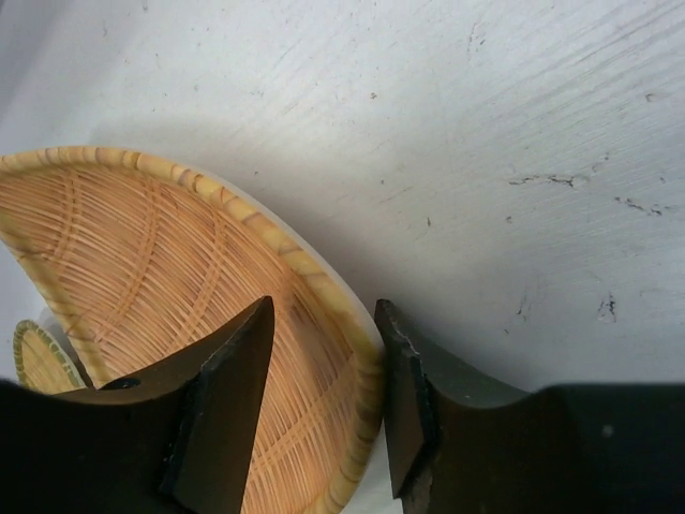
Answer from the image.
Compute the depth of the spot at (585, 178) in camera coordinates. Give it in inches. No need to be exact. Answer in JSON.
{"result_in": 4}
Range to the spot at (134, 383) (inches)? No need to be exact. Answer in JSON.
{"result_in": 3}
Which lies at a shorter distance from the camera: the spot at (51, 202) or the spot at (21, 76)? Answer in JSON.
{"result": "spot at (51, 202)"}
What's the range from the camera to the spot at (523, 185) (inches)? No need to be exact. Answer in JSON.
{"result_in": 4}
